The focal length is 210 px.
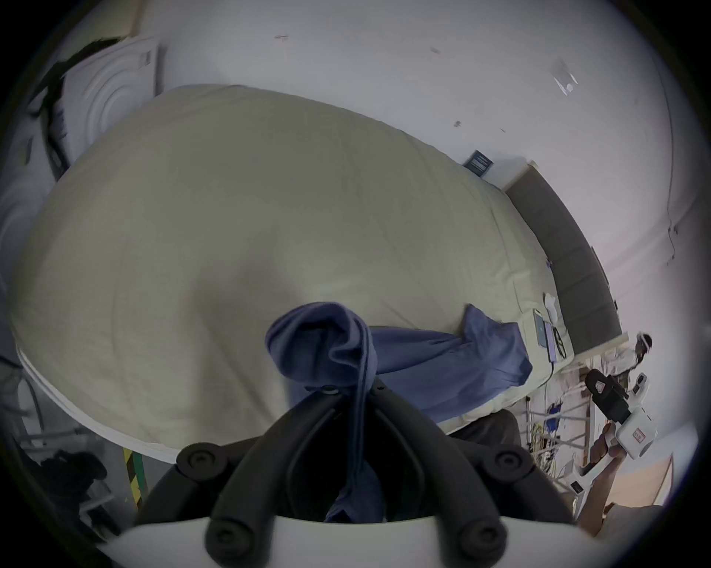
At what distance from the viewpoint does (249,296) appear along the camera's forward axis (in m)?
0.257

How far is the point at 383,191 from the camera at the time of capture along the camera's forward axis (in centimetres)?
48.8

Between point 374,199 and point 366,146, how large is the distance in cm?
28.8

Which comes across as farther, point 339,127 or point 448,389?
point 339,127

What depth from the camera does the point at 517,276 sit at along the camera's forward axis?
2.063 feet

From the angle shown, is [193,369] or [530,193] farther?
[530,193]

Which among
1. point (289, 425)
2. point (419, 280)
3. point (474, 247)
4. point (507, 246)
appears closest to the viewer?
point (289, 425)

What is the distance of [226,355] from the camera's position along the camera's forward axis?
8.36 inches

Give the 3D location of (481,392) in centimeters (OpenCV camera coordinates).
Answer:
(23.5, 20.2, 31.7)

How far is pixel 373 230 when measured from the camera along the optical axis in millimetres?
406

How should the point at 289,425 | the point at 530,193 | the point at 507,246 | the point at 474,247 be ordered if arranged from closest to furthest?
the point at 289,425, the point at 474,247, the point at 507,246, the point at 530,193

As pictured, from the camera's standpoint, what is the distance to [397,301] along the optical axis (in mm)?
354

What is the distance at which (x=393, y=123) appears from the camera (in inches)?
33.96

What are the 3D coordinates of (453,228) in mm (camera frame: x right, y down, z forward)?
(283, -164, 557)

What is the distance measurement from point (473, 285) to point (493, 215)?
55.6 centimetres

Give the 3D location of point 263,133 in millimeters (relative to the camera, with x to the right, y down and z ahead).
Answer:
(-242, -399, 426)

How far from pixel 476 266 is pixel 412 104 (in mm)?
876

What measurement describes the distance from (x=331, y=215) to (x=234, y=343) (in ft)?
0.901

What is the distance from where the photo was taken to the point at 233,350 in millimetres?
219

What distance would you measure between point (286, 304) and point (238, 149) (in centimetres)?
38.5

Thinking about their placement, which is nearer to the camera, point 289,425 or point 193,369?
point 289,425

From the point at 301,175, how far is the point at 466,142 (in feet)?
3.624

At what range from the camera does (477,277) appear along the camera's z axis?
0.499 m
